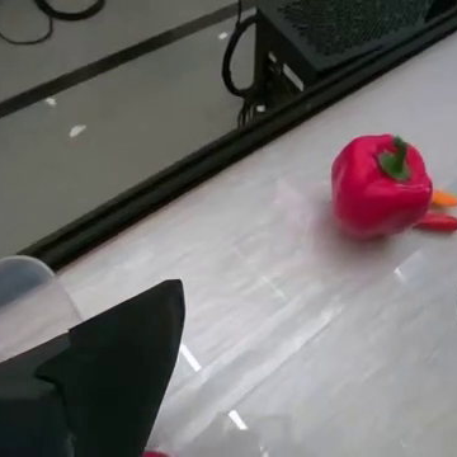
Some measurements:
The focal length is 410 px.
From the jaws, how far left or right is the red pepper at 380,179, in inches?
2.3in right, approximately.
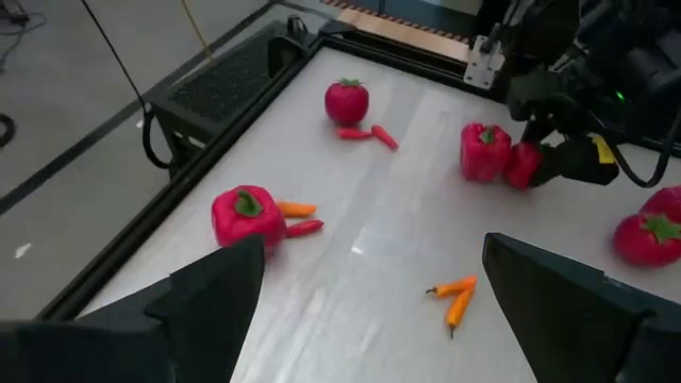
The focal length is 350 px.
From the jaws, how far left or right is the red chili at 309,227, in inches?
2.1in left, approximately.
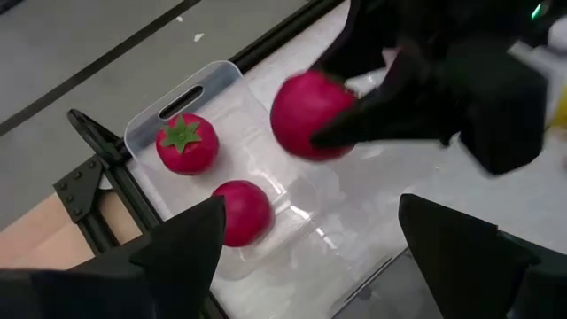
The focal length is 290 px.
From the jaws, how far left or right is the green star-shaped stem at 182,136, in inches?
4.7in left, approximately.
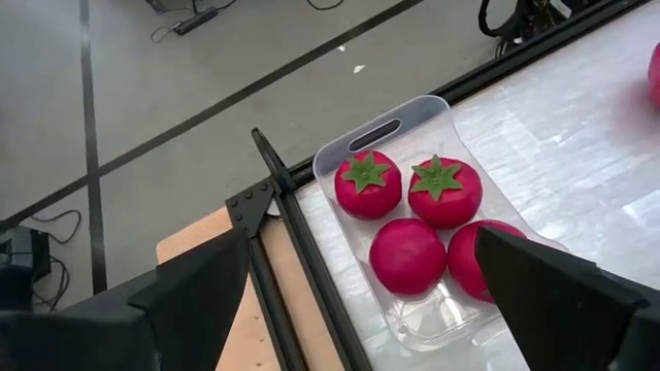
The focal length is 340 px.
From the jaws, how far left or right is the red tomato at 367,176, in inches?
0.8in right, approximately.
